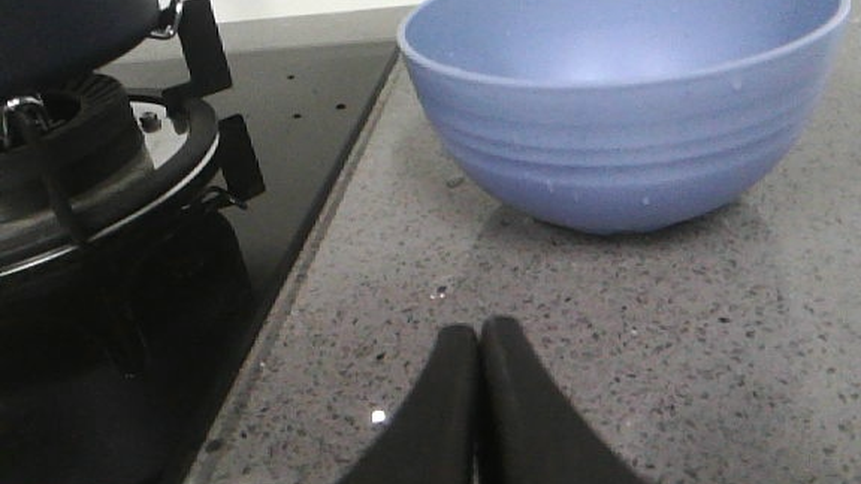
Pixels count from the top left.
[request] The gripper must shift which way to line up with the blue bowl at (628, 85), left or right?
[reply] That's right.
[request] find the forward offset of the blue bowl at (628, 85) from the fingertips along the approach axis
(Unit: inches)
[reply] 3.4 inches forward.
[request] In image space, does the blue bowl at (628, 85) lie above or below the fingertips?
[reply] The blue bowl at (628, 85) appears above the fingertips in the photo.
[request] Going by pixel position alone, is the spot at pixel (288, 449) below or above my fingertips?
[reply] The spot at pixel (288, 449) appears below the fingertips in the photo.
